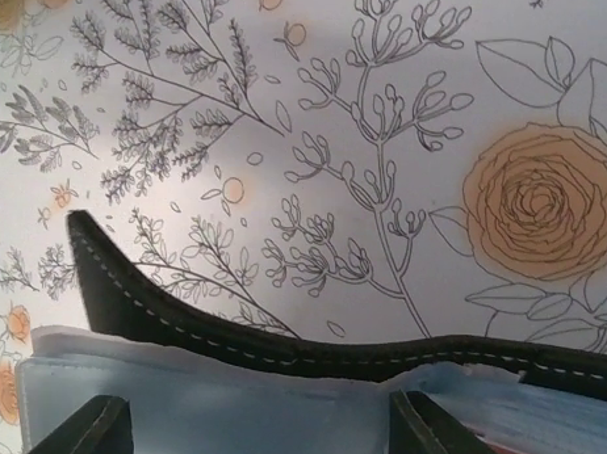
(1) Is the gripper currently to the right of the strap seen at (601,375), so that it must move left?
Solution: no
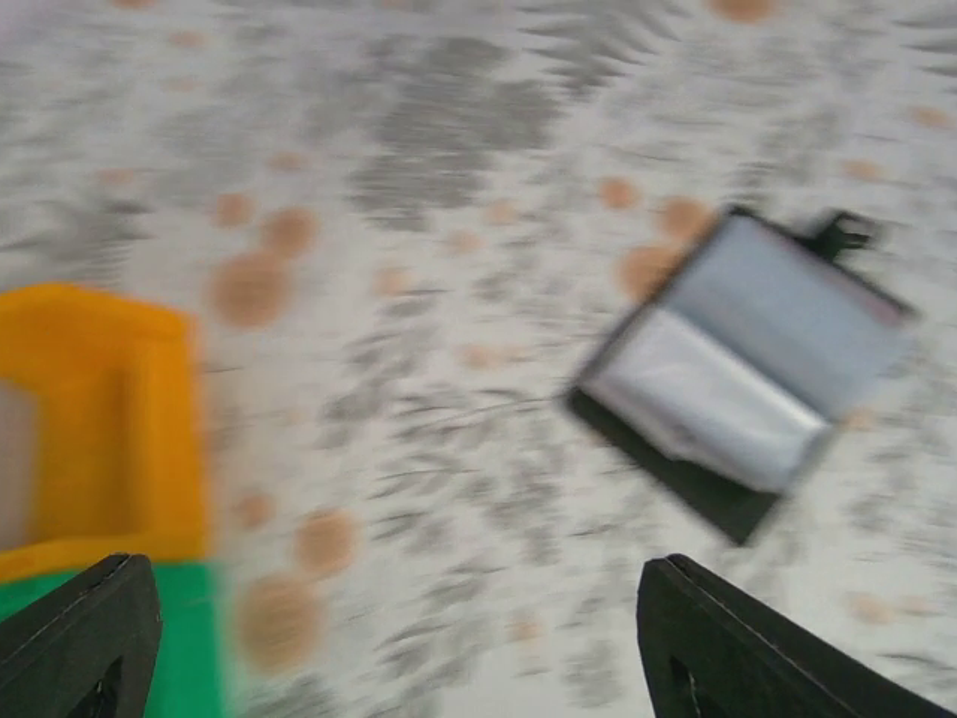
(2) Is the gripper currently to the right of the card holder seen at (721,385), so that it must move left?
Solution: no
